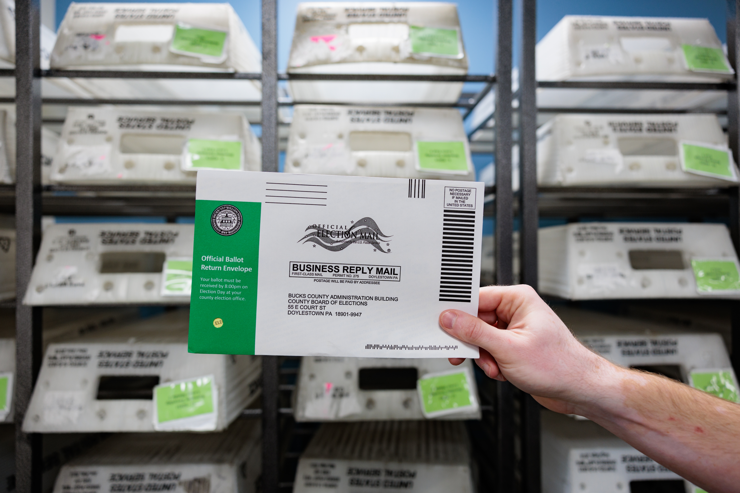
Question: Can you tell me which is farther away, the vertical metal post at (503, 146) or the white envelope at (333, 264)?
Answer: The vertical metal post

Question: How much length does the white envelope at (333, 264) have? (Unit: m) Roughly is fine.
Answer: 0.22 m

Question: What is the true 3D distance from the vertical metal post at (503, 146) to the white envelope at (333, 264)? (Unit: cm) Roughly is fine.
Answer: 36 cm

